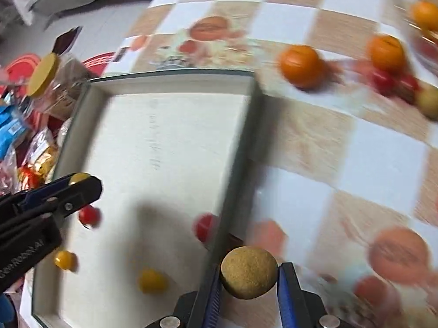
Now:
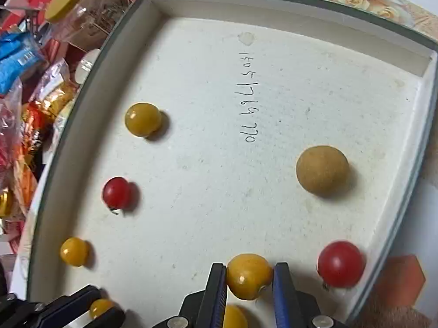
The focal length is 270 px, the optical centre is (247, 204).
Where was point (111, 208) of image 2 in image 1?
[85, 226]
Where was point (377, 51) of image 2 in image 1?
[229, 89]
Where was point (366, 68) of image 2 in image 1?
[224, 103]
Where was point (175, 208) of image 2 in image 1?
[120, 218]
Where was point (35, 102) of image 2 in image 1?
[27, 165]
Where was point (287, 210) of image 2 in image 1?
[180, 205]
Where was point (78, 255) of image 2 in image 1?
[66, 261]
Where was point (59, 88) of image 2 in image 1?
[46, 152]
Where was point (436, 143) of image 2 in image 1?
[277, 137]
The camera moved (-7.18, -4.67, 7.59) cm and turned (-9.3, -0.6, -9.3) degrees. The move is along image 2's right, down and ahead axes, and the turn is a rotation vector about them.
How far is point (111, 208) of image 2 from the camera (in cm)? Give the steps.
Same point in image 1: (85, 226)
Lens distortion: too large to triangulate
Estimated depth: about 15.8 cm
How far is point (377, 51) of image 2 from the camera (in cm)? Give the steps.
Same point in image 1: (229, 89)
Lens distortion: too large to triangulate
Estimated depth: about 12.8 cm
